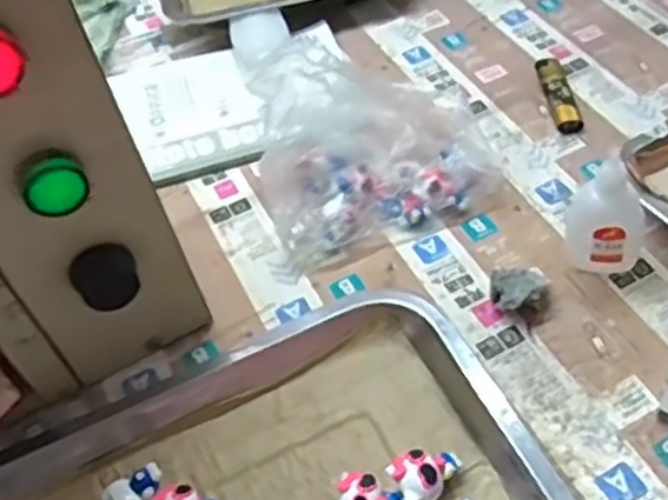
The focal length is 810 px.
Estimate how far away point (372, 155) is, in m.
0.486
